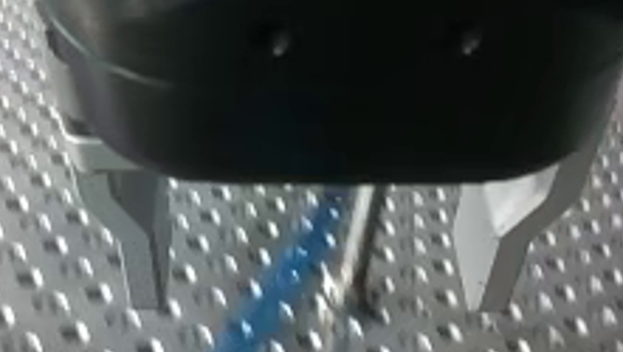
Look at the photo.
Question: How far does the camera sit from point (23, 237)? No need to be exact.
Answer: 25 cm from the camera.

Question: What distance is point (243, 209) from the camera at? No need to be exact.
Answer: I'd say 30 cm.

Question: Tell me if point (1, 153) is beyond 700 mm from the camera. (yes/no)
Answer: no

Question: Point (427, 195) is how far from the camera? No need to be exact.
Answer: About 34 cm.

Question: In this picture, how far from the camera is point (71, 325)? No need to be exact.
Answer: Looks like 22 cm.

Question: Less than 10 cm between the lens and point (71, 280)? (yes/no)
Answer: no

